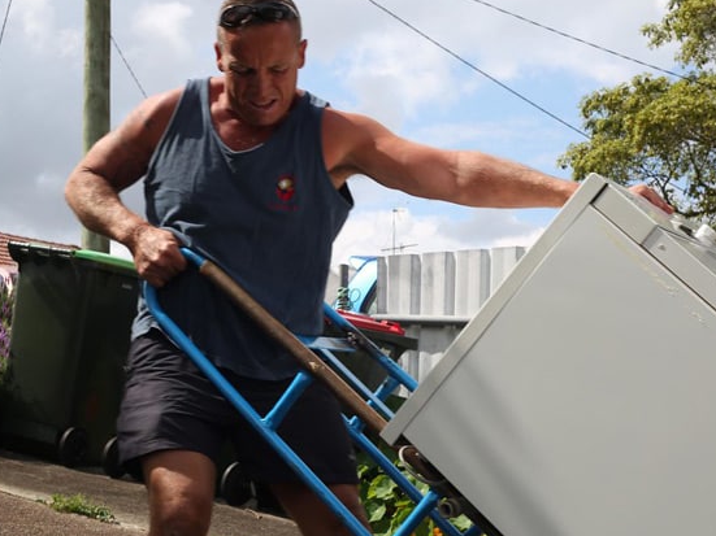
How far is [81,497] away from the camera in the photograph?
533 cm

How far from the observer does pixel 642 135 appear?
2512cm

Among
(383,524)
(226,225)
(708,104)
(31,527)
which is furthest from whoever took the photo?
(708,104)

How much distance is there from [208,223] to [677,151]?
24332mm

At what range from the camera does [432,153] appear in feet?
9.45

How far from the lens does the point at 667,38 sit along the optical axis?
27.1 metres

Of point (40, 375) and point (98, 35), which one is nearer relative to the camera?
point (40, 375)

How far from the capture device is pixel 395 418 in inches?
86.8

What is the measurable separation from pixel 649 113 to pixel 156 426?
2380 cm

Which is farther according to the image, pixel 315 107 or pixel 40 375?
pixel 40 375

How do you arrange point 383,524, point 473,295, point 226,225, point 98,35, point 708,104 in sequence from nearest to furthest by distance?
point 226,225 < point 383,524 < point 473,295 < point 98,35 < point 708,104

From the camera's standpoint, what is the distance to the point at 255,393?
2.80 m

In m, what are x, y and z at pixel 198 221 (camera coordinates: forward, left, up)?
(2.86, 0.40, 0.12)

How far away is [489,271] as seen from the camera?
344 inches

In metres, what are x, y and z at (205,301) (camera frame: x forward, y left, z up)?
(2.81, 0.37, -0.08)

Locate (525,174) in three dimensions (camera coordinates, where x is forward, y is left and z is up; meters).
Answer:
(2.70, -0.39, 0.22)

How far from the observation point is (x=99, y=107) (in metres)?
10.7

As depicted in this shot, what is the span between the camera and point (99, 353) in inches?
269

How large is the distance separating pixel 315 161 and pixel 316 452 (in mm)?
720

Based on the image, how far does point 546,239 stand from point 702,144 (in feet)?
80.9

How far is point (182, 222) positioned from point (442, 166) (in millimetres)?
660

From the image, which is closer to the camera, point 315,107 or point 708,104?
point 315,107

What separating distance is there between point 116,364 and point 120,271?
55 cm
